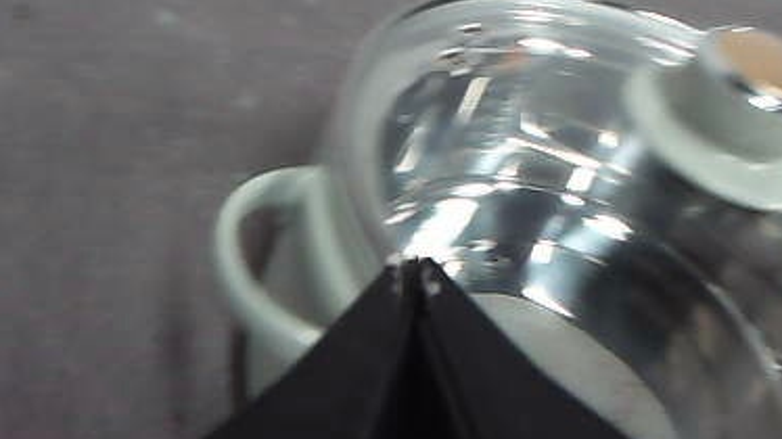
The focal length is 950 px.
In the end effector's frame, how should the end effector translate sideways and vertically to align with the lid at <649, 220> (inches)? right by 3.9 inches, down by 4.6 inches
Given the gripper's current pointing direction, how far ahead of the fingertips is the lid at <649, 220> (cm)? about 24.1 centimeters
